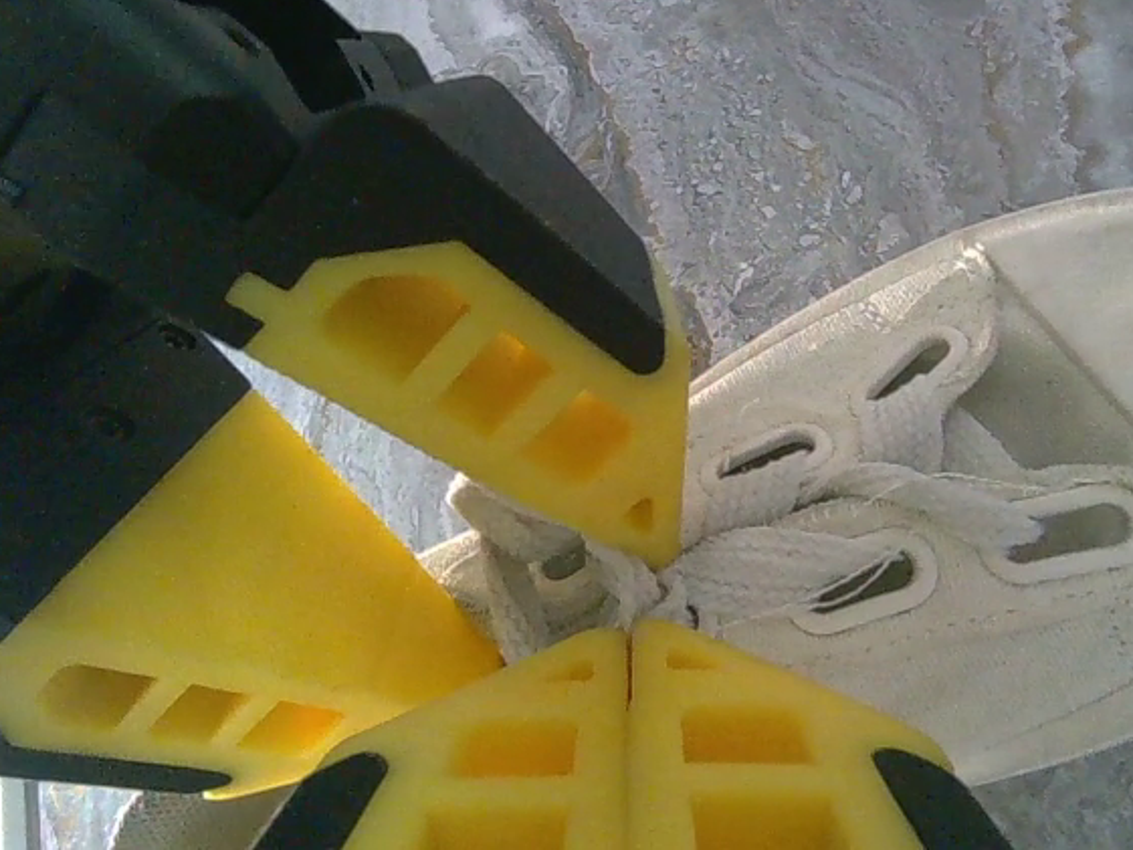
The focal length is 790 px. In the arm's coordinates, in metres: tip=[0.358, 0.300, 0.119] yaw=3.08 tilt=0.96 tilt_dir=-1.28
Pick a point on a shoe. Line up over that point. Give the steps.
Shoe: pixel (972, 485)
Where the gripper would land: (827, 690)
Error right in the picture ≈ 0.041 m
Error up in the picture ≈ 0.026 m
Picture right, in the arm's axes = (cos(yaw), sin(yaw)) = (cos(3.08), sin(3.08)) = (-0.998, 0.062)
Picture up, in the arm's axes = (-sin(yaw), cos(yaw)) = (-0.062, -0.998)
Move = error right * picture right + error up * picture up = 0.041 * (-0.998, 0.062) + 0.026 * (-0.062, -0.998) = (-0.043, -0.023) m
Goal = tip + move = (0.358, 0.300) + (-0.043, -0.023) = (0.315, 0.277) m
Distance to move = sqrt((-0.043)^2 + (-0.023)^2) = 0.049 m
Lined up already (within 0.02 m)? 0.049 >= 0.02, so no
